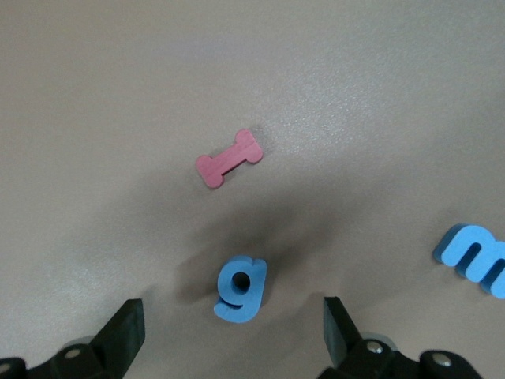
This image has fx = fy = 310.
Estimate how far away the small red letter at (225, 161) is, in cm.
15.3
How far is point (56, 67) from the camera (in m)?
0.159
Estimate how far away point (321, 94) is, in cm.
15.0
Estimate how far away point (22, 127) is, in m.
0.163
